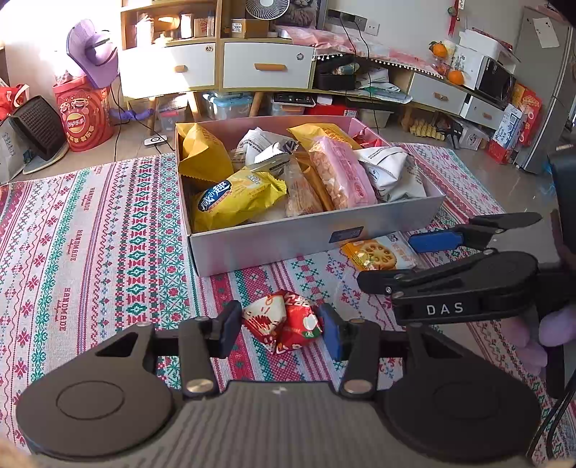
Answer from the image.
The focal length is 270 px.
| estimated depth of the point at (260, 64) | 868 mm |
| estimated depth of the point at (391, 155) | 232 mm |
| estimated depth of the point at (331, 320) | 112 mm |
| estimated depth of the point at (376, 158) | 239 mm |
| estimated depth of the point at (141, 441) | 37 mm |
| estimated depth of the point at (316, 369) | 161 mm |
